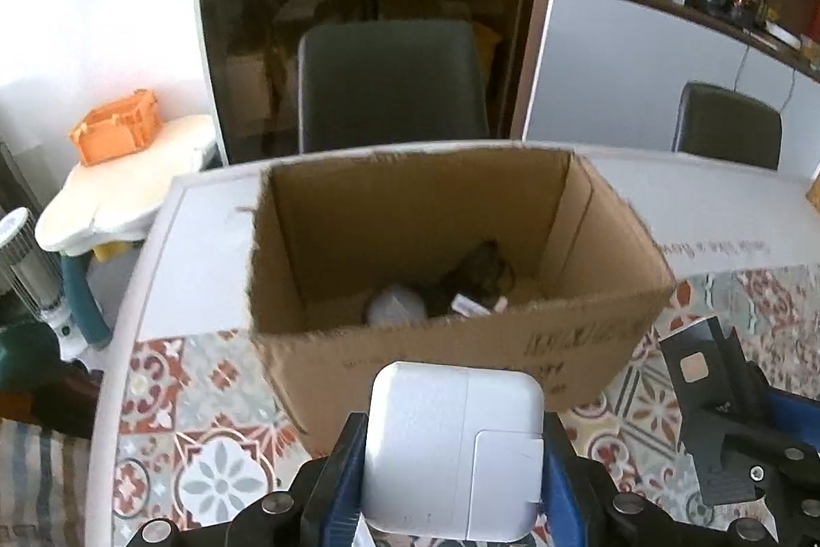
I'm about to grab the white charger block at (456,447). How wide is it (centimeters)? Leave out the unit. 4.3
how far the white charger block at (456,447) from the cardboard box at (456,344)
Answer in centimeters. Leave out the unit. 10.8
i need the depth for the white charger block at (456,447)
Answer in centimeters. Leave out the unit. 9.7
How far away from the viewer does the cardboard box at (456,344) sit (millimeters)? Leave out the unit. 204
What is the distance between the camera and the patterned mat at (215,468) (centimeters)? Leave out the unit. 27.2
